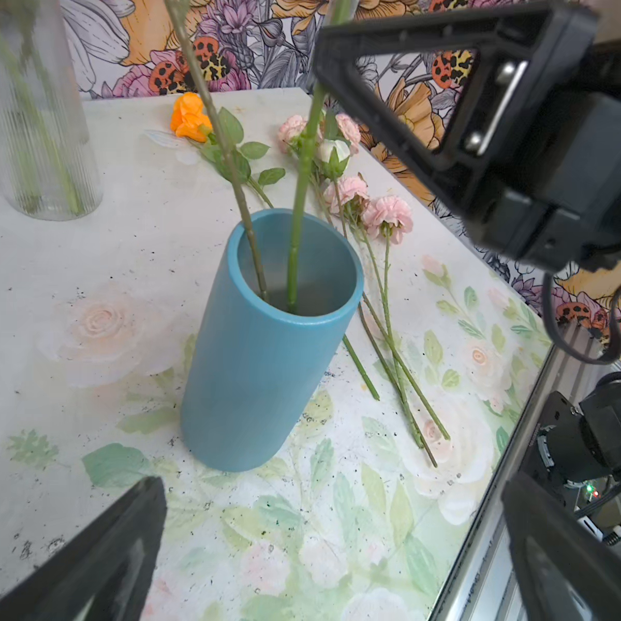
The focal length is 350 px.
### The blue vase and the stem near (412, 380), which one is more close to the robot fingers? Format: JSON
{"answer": "blue vase"}

